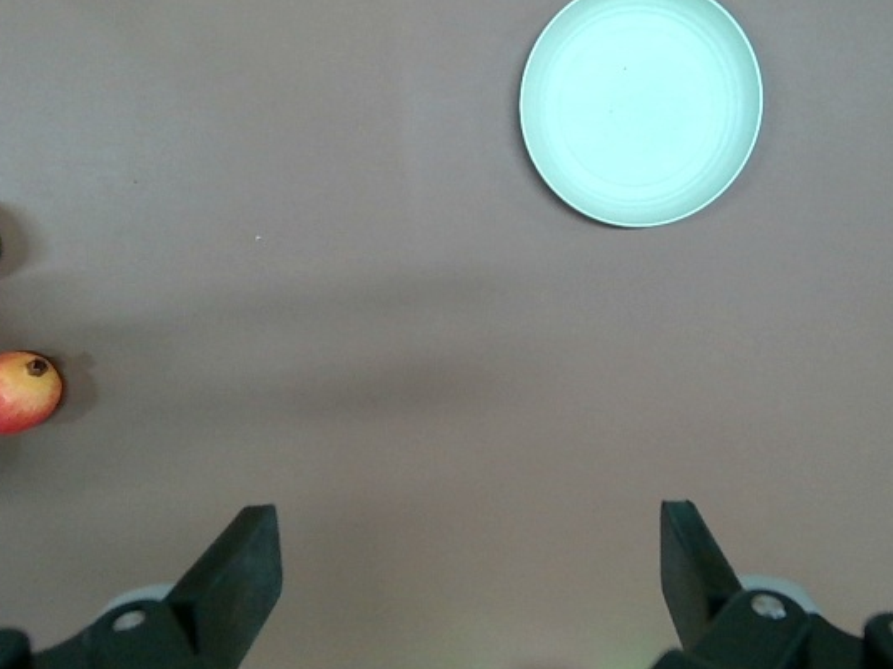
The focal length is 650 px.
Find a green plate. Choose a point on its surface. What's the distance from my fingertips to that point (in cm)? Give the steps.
Where the fingertips would meet: pixel (470, 514), depth: about 16.4 cm
Green plate: pixel (641, 100), depth: about 61.1 cm
Ahead = object depth - fingertip depth = 61.1 - 16.4 = 44.7 cm
Right of the fingertips: about 13.3 cm
Down from the fingertips: about -22.9 cm
Straight-line distance = sqrt(ahead^2 + right^2 + down^2) = sqrt(44.7^2 + 13.3^2 + (-22.9)^2) = 52.0 cm
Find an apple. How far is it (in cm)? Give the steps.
Position in the image: (10, 389)
Opposite edges: (20, 351), (20, 431)
Apparent size = 431 - 351 = 80 px
Physical size: about 7.5 cm
Distance from the camera = focal length * physical size / apparent size = 650 * 7.5 / 80 = 60.9 cm
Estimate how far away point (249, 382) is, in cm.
65.5
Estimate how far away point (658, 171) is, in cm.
62.0
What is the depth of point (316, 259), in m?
0.636
